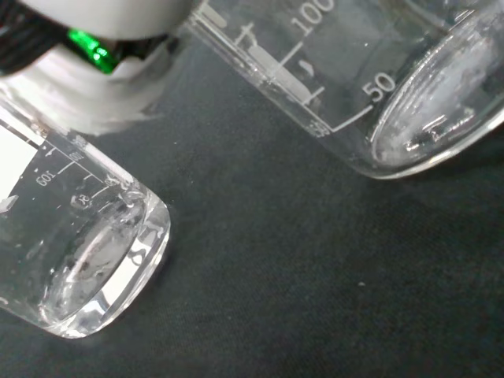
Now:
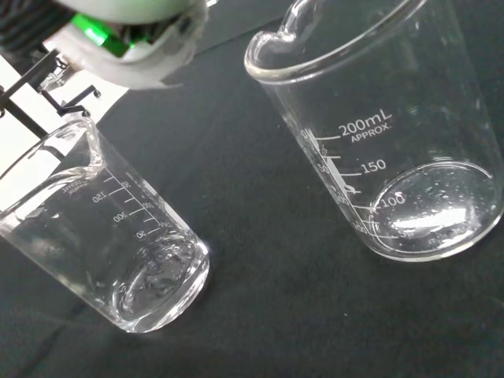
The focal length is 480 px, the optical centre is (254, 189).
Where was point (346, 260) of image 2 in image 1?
[354, 193]
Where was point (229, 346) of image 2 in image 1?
[185, 348]
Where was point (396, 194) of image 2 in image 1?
moved
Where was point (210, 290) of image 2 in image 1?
[169, 264]
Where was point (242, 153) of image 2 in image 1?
[222, 82]
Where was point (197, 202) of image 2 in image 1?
[167, 152]
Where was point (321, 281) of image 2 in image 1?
[317, 232]
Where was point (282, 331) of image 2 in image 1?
[258, 320]
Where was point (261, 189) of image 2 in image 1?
[241, 119]
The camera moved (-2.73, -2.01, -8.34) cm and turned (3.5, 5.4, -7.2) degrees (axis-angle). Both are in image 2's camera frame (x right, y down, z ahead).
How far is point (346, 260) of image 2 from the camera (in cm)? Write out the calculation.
Same point in image 1: (354, 193)
Lens distortion: small
Corrected for the turn = (354, 193) rotated by (-3.5, -5.4, 7.2) degrees = (305, 232)
Parallax in x = 305 - 346 = -41 px
Pixels from centre = 305 - 254 = 51 px
Depth = (focal length × move right - pixels from centre × move ahead) / parallax = (480 × (-2.73) - 51 × (-8.34)) / (-41) = (-1310.4 - (-425.34)) / (-41) = -885.06 / (-41) = 21.6 cm
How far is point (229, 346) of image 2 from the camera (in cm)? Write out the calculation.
Same point in image 1: (185, 348)
Lens distortion: small
Corrected for the turn = (185, 348) rotated by (-3.5, -5.4, 7.2) degrees = (114, 372)
Parallax in x = 114 - 229 = -115 px
Pixels from centre = 114 - 254 = -140 px
Depth = (focal length × move right - pixels from centre × move ahead) / parallax = (480 × (-2.73) - (-140) × (-8.34)) / (-115) = (-1310.4 - 1167.6) / (-115) = -2478 / (-115) = 21.5 cm
